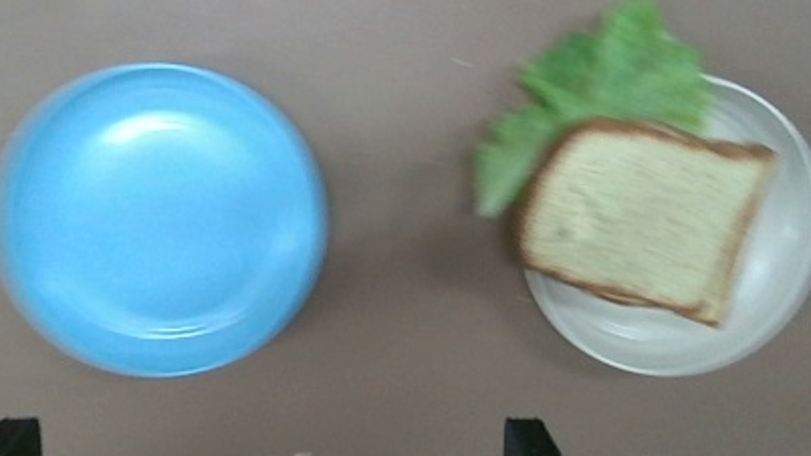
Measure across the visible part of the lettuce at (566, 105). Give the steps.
True span ≈ 14.5 cm
Edges: (483, 139), (694, 53)
Span in pixels = √((694 - 483)² + (139 - 53)²) = 228 px
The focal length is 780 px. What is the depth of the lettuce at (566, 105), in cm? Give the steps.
Depth = focal length · true span / span in pixels = 780 · 14.5 / 228 = 49.6 cm
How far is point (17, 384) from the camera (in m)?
0.52
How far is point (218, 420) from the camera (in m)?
0.53
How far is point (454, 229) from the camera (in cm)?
52.2
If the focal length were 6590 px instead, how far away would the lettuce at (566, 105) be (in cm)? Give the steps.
Depth = focal length · true span / span in pixels = 6590 · 14.5 / 228 = 419.1 cm
